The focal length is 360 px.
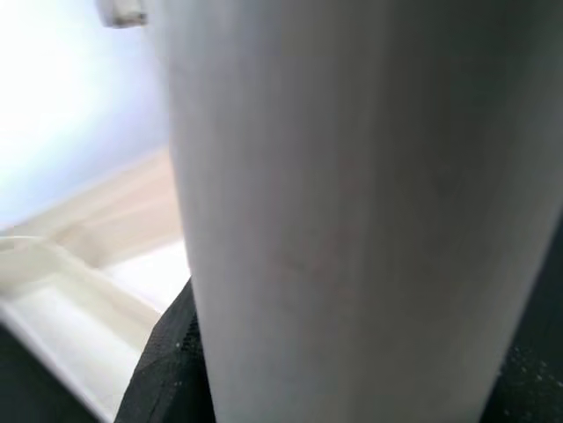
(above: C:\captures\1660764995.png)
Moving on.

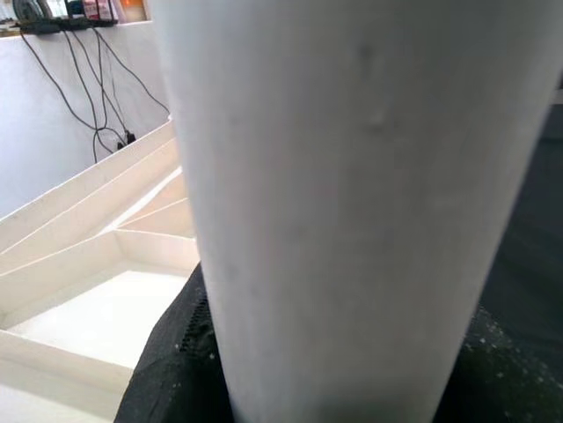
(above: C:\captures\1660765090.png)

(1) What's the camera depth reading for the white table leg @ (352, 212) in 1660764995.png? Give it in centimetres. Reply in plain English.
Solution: Around 4.6 centimetres.
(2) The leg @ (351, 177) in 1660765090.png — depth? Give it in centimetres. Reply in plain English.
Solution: 4.5 centimetres, roughly.
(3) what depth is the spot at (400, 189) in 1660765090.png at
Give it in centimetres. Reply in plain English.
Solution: Estimated at 4.5 centimetres.
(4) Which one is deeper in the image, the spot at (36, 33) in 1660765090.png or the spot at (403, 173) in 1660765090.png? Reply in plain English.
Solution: The spot at (36, 33) in 1660765090.png, I'd say.
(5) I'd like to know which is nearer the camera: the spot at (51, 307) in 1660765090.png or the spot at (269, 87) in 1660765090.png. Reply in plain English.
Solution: Closer: the spot at (269, 87) in 1660765090.png
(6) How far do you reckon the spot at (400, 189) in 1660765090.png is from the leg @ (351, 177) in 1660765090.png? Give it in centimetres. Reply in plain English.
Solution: Roughly 0.7 centimetres in a straight line.
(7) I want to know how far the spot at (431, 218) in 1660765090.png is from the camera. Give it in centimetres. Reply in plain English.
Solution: 4.7 centimetres.
